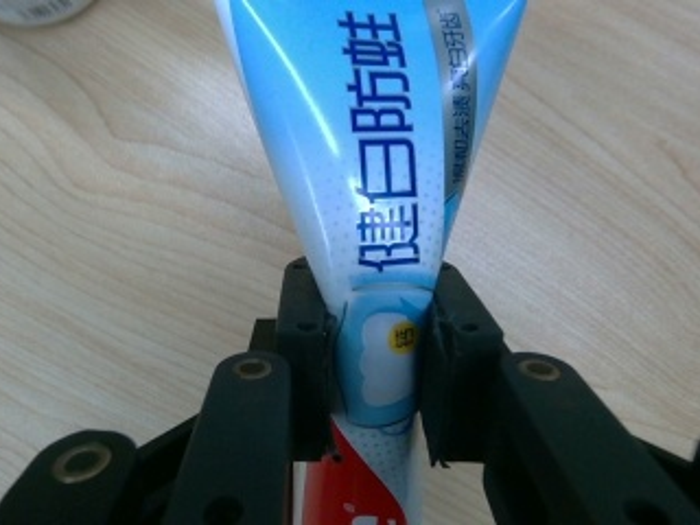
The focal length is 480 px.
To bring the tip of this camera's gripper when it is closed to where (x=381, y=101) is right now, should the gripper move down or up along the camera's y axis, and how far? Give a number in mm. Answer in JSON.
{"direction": "up", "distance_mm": 35}

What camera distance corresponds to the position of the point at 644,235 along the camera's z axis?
19.5 centimetres

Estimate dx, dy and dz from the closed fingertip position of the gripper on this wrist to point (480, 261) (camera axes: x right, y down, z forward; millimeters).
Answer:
(49, -9, 79)

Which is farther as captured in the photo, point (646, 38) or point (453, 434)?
point (646, 38)

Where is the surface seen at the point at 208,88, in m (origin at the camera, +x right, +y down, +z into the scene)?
(-0.056, -0.069, 0.184)

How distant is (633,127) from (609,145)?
0.012 m

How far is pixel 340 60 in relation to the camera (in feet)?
0.251

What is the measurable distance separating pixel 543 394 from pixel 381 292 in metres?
0.030

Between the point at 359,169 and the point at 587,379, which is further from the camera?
the point at 587,379

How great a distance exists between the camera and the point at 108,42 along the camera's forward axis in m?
0.181

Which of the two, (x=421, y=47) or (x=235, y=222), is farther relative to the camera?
(x=235, y=222)

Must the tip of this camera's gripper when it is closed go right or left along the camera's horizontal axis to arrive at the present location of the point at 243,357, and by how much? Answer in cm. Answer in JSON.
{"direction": "left", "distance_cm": 2.0}

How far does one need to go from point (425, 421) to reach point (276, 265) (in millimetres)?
111

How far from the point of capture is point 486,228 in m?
0.191

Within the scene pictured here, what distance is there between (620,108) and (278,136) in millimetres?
170

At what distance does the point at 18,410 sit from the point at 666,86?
0.946ft

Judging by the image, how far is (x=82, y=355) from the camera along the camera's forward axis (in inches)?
7.14

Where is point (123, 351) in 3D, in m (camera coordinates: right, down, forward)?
(-0.090, 0.035, 0.182)

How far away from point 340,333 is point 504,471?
34mm

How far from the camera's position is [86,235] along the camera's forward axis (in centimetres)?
18.1

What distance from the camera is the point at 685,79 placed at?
19.6cm

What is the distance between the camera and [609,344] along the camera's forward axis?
195mm

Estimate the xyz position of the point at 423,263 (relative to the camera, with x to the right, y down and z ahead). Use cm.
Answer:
(1.3, 0.0, 8.4)

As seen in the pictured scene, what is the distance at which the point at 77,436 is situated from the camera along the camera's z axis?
0.060 metres

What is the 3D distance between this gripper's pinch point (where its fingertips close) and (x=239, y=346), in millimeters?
90
